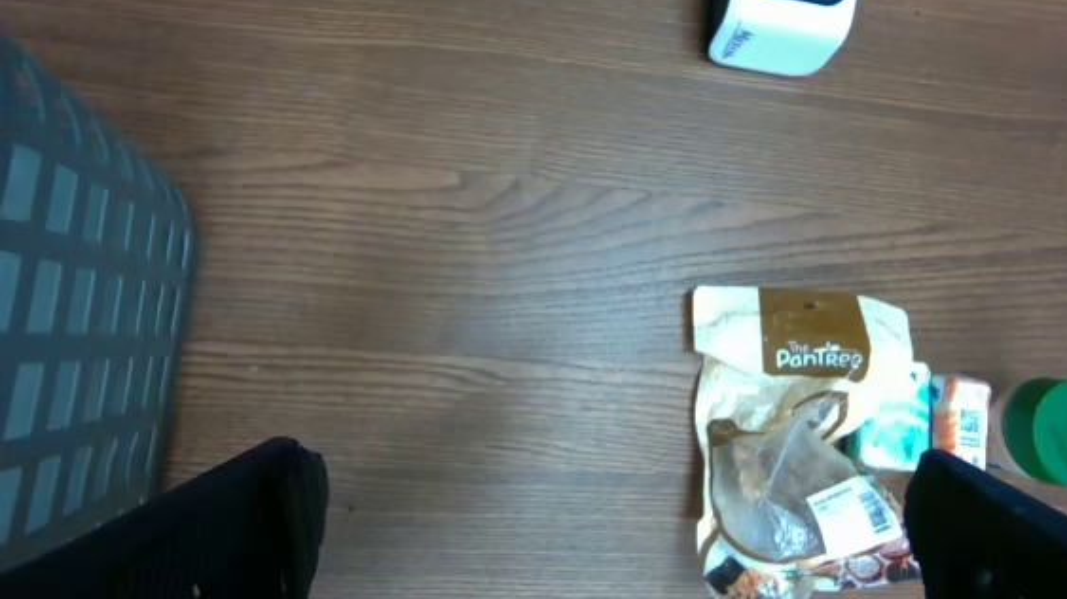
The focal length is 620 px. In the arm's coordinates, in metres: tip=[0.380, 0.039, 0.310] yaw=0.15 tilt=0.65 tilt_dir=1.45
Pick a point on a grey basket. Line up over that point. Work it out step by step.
Grey basket: pixel (99, 235)
Going straight down, the gripper lands at: (510, 390)
Gap right in the image ≈ -0.179 m
Gap up in the image ≈ 0.068 m
Image right, in the arm's axes = (cos(yaw), sin(yaw)) = (cos(0.15), sin(0.15)) = (0.989, 0.149)
Image up, in the arm's axes = (-sin(yaw), cos(yaw)) = (-0.149, 0.989)
Move = gap right * image right + gap up * image up = -0.179 * (0.989, 0.149) + 0.068 * (-0.149, 0.989) = (-0.187, 0.041) m
Target = tip + move = (0.380, 0.039) + (-0.187, 0.041) = (0.193, 0.080) m
Length of the move = sqrt((-0.187)^2 + 0.041^2) = 0.191 m
Lined up already (within 0.02 m)? 0.191 >= 0.02, so no
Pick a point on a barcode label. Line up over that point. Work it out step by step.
Barcode label: pixel (853, 512)
Going straight down, the gripper lands at: (510, 390)
Gap right in the image ≈ 0.204 m
Gap up in the image ≈ -0.071 m
Image right, in the arm's axes = (cos(yaw), sin(yaw)) = (cos(0.15), sin(0.15)) = (0.989, 0.149)
Image up, in the arm's axes = (-sin(yaw), cos(yaw)) = (-0.149, 0.989)
Move = gap right * image right + gap up * image up = 0.204 * (0.989, 0.149) + (-0.071) * (-0.149, 0.989) = (0.212, -0.040) m
Target = tip + move = (0.380, 0.039) + (0.212, -0.040) = (0.592, -0.001) m
Length of the move = sqrt(0.212^2 + (-0.040)^2) = 0.216 m
Lined up already (within 0.02 m)? 0.216 >= 0.02, so no
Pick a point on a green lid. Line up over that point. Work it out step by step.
Green lid: pixel (1058, 419)
Going straight down, the gripper lands at: (510, 390)
Gap right in the image ≈ 0.332 m
Gap up in the image ≈ -0.016 m
Image right, in the arm's axes = (cos(yaw), sin(yaw)) = (cos(0.15), sin(0.15)) = (0.989, 0.149)
Image up, in the arm's axes = (-sin(yaw), cos(yaw)) = (-0.149, 0.989)
Move = gap right * image right + gap up * image up = 0.332 * (0.989, 0.149) + (-0.016) * (-0.149, 0.989) = (0.331, 0.034) m
Target = tip + move = (0.380, 0.039) + (0.331, 0.034) = (0.711, 0.073) m
Length of the move = sqrt(0.331^2 + 0.034^2) = 0.333 m
Lined up already (within 0.02 m)? 0.333 >= 0.02, so no
